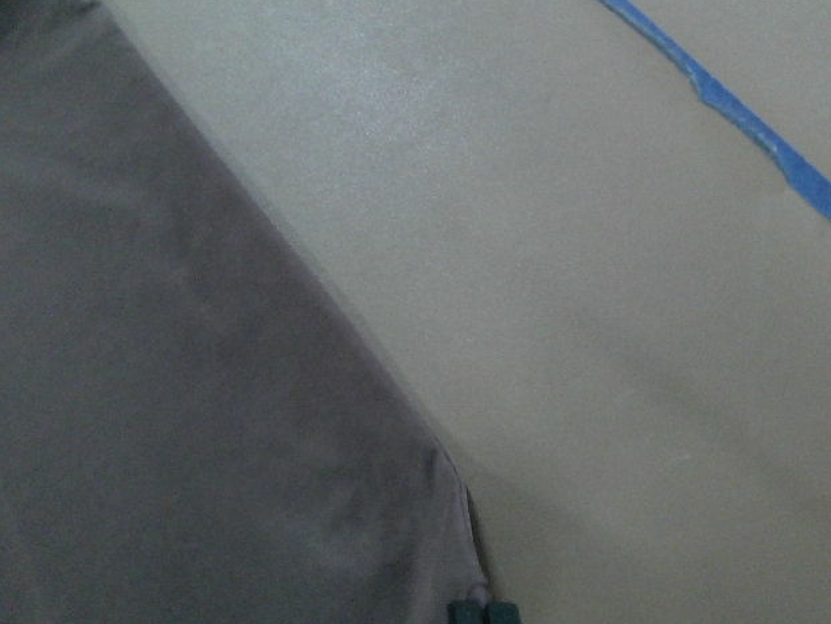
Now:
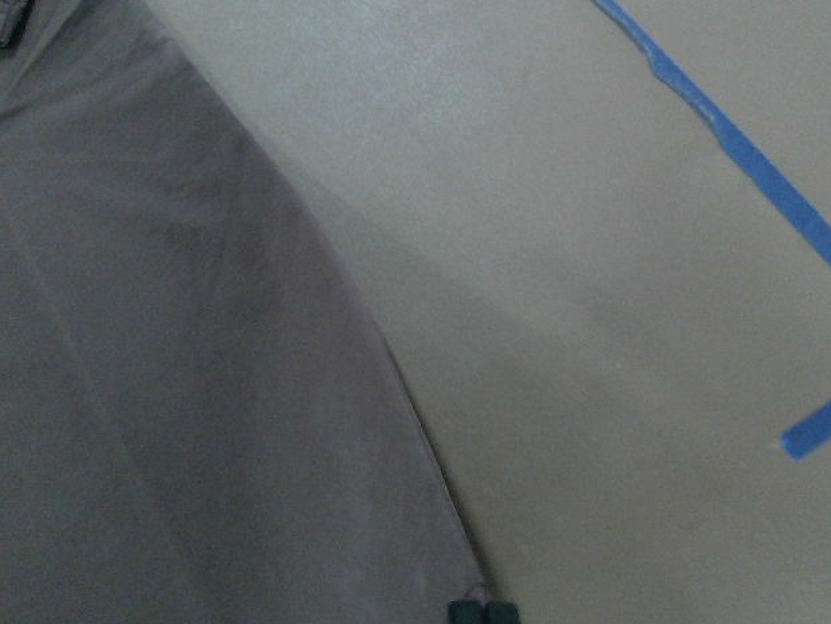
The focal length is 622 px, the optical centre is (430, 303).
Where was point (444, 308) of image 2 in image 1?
[461, 383]
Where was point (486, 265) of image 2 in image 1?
[511, 328]
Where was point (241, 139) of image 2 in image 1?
[205, 178]
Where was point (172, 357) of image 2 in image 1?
[115, 450]
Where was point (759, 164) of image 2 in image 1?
out of view
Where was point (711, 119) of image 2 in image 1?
[774, 150]
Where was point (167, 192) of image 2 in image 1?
[113, 243]
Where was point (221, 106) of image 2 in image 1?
[181, 140]
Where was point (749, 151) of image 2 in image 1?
[823, 187]
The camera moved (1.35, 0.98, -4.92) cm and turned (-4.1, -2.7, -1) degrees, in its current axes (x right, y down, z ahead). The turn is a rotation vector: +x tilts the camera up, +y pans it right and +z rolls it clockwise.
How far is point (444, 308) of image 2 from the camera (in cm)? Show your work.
Same point in image 1: (461, 383)
Lens distortion: small
With the camera's turn undone = (461, 383) rotated by (4.1, 2.7, 1) degrees = (489, 339)
Parallax in x = 489 - 444 = 45 px
Pixels from centre = 489 - 430 = 59 px
Depth = (focal length * move right - pixels from centre * move ahead) / parallax = (622 * 1.35 - 59 * (-4.92)) / 45 = (839.7 - (-290.28)) / 45 = 1129.98 / 45 = 25.1 cm
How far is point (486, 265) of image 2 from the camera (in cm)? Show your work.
Same point in image 1: (511, 328)
Lens distortion: small
With the camera's turn undone = (511, 328) rotated by (4.1, 2.7, 1) degrees = (541, 285)
Parallax in x = 541 - 486 = 55 px
Pixels from centre = 541 - 430 = 111 px
Depth = (focal length * move right - pixels from centre * move ahead) / parallax = (622 * 1.35 - 111 * (-4.92)) / 55 = (839.7 - (-546.12)) / 55 = 1385.82 / 55 = 25.2 cm
